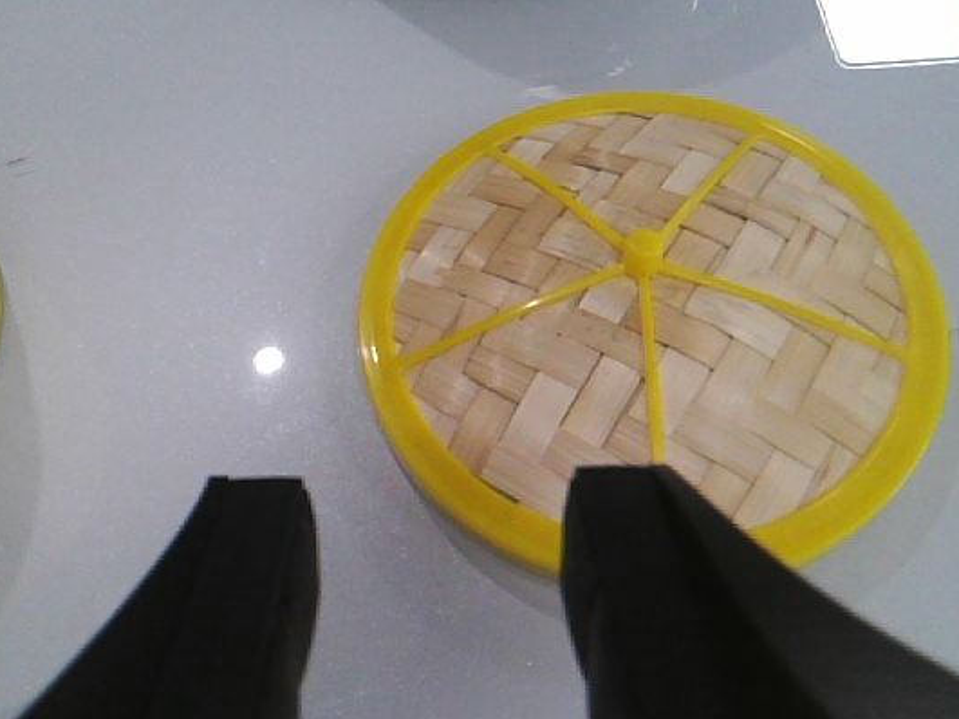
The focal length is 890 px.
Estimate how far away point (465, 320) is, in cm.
33.6
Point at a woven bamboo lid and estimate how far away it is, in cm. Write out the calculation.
Location: (631, 279)
Opposite edges: (361, 338), (944, 321)
Apparent size = √((944 − 361)² + (338 − 321)²) = 583 px
Actual size ≈ 21.6 cm
Distance = focal length × actual size ÷ apparent size = 890 × 21.6 ÷ 583 = 33.0 cm
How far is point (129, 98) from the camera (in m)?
0.464
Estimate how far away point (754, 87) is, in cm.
42.7
